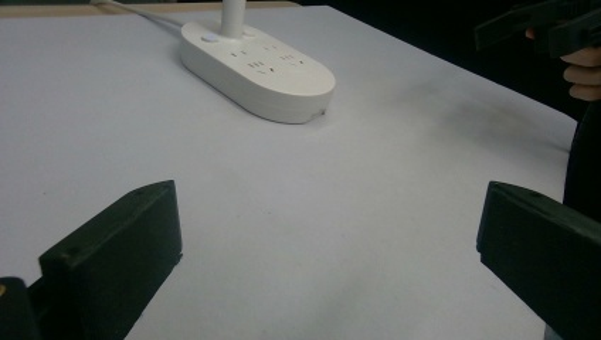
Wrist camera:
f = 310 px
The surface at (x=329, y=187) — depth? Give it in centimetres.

22.6 cm

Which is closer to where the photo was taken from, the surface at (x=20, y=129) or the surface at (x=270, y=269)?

The surface at (x=270, y=269)

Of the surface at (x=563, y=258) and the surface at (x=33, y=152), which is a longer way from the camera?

The surface at (x=33, y=152)

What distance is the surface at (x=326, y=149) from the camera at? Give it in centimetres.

26.2 cm

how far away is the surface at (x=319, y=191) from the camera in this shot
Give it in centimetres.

22.0 cm

